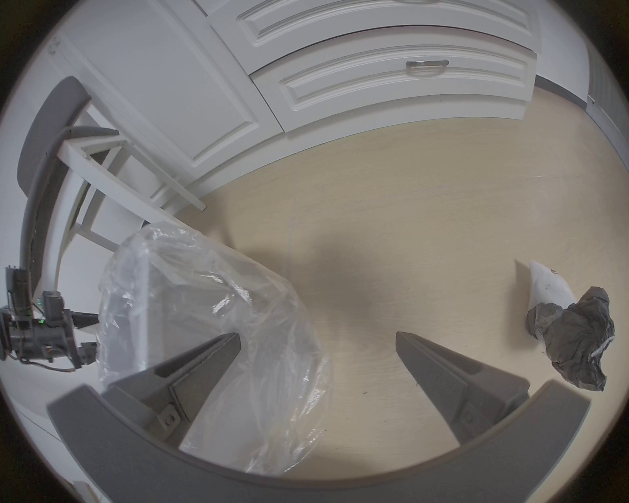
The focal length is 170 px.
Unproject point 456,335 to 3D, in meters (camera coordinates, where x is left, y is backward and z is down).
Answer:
(-0.199, -0.179, 0.117)

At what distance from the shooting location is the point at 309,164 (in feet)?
1.452

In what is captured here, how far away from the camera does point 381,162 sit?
1.147ft

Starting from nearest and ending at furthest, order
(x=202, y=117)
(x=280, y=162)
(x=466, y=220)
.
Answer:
(x=466, y=220) → (x=202, y=117) → (x=280, y=162)

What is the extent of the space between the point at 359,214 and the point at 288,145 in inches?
13.15

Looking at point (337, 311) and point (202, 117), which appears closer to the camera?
point (337, 311)

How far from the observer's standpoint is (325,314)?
0.880ft

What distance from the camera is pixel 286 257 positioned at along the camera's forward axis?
0.344 m

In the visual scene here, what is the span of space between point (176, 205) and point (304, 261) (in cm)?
78.9

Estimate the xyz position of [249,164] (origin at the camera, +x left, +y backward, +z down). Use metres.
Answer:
(0.223, -0.522, -0.299)

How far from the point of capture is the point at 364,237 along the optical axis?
0.295 meters

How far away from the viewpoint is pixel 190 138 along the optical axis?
0.388 metres

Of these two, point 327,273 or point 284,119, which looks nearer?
point 327,273

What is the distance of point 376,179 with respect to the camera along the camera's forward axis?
336 millimetres

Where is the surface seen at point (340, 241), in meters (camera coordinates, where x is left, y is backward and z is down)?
(-0.049, -0.311, -0.019)

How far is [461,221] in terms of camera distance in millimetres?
234

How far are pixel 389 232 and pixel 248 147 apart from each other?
472 mm

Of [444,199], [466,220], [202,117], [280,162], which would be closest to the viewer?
[466,220]

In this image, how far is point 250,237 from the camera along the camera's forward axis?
41.2cm

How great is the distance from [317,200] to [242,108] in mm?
321

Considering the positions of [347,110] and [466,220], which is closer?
[466,220]

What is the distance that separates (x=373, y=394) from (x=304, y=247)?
0.277 m

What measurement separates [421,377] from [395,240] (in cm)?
23.9
